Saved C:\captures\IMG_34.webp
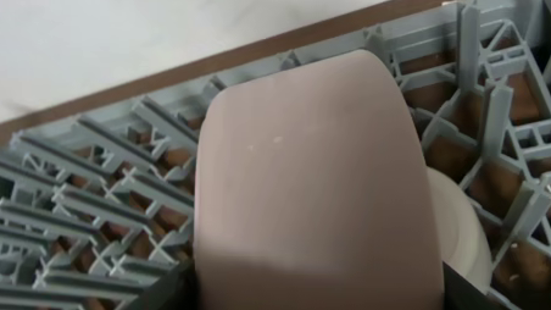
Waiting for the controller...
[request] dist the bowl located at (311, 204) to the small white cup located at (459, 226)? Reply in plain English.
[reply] Somewhere around 93 millimeters.
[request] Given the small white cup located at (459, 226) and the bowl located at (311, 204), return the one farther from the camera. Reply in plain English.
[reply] The small white cup is the more distant one.
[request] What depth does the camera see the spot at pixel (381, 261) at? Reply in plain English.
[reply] Roughly 76 millimeters.
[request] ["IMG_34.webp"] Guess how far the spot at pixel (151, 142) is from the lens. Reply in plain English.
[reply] Close to 348 millimeters.
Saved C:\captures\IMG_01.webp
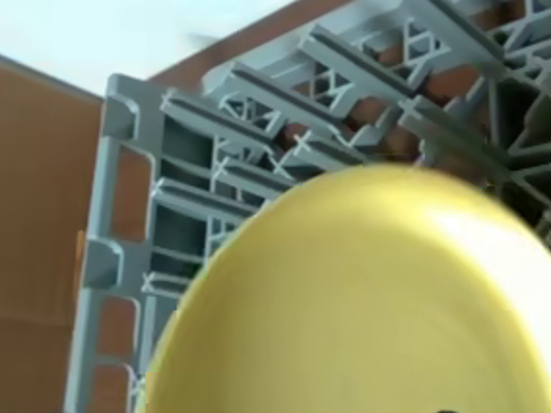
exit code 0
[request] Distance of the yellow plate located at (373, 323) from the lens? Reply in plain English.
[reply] Depth: 198 millimeters.
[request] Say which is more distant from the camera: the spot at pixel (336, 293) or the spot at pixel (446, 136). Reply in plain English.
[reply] Farther: the spot at pixel (446, 136)
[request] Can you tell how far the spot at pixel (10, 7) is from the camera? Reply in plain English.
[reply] It's about 466 millimeters away.
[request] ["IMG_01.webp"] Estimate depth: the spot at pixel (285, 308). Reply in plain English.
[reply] Close to 181 millimeters.
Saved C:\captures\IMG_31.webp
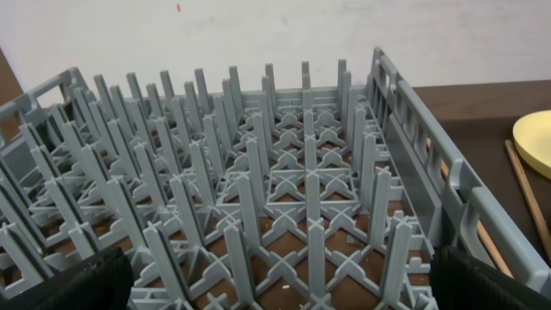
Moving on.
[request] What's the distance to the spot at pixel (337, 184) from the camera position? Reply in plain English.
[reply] The depth is 345 millimeters.
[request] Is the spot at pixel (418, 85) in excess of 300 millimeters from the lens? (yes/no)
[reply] Yes
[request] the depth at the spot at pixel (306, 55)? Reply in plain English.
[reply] The camera is 570 millimeters from the spot at pixel (306, 55).
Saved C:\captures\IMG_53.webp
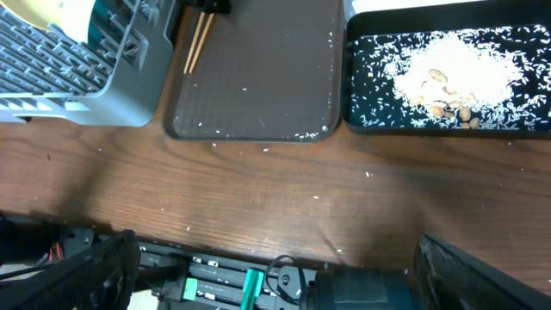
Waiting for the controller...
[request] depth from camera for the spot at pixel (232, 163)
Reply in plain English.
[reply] Around 429 millimeters.
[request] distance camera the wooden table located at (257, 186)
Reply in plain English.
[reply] Approximately 406 millimeters.
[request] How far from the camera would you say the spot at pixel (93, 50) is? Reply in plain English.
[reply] Looks like 527 millimeters.
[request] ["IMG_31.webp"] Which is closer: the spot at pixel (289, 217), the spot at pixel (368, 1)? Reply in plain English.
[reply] The spot at pixel (289, 217) is closer to the camera.
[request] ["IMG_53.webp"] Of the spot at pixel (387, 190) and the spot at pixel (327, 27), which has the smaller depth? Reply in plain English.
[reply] The spot at pixel (387, 190) is closest.
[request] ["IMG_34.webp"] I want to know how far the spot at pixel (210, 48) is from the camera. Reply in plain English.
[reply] Its depth is about 381 millimeters.
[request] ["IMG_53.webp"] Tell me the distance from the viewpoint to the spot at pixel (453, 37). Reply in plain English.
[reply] The spot at pixel (453, 37) sits about 392 millimeters away.
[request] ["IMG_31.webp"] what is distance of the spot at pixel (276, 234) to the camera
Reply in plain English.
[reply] The depth is 307 millimeters.
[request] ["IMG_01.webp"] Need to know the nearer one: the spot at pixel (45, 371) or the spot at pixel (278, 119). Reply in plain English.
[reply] That's the spot at pixel (278, 119).
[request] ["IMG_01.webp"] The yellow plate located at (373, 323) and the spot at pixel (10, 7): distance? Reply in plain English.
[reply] It comes to 399 millimeters.
